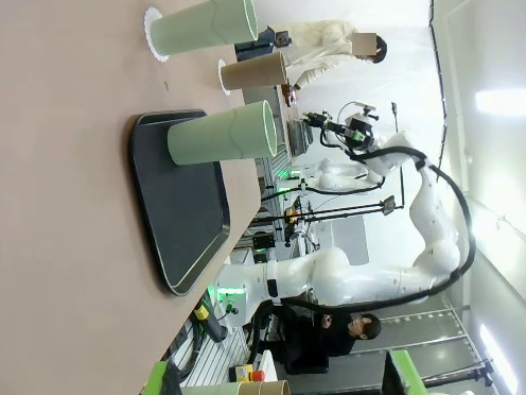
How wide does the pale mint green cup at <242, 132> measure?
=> 70 millimetres
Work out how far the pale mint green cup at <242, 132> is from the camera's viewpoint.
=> 535 millimetres
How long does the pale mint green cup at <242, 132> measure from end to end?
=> 168 millimetres
